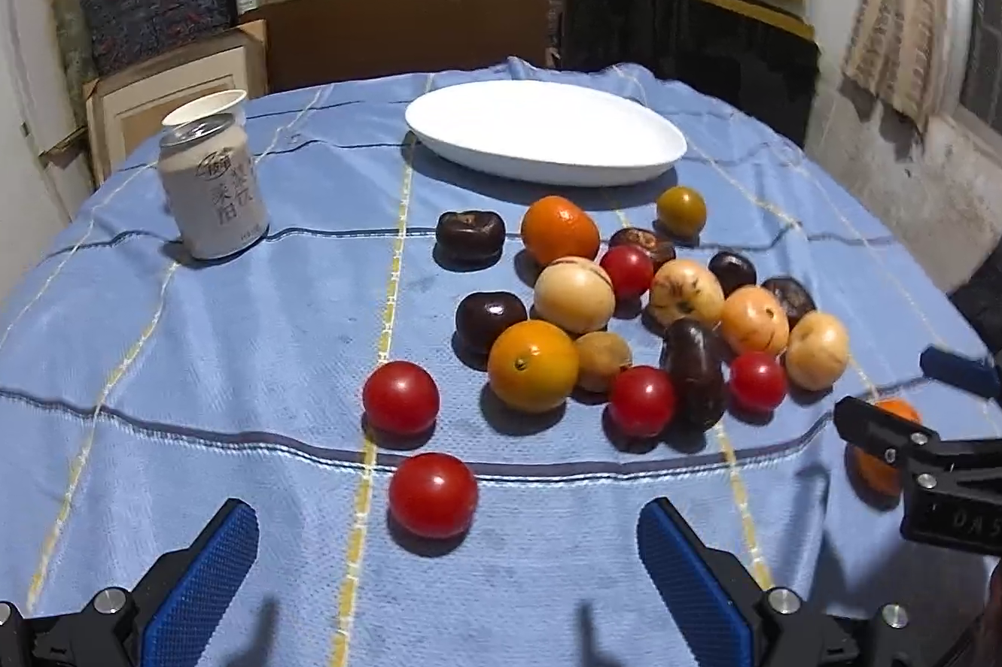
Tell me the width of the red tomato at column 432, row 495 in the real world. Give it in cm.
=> Roughly 3.0 cm.
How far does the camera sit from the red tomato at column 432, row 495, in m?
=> Roughly 0.146 m.
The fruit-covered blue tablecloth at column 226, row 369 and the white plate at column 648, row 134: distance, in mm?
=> Roughly 426 mm.
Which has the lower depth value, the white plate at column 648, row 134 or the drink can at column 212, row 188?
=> The drink can.
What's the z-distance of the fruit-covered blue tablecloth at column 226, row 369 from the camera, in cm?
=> Roughly 21.6 cm.
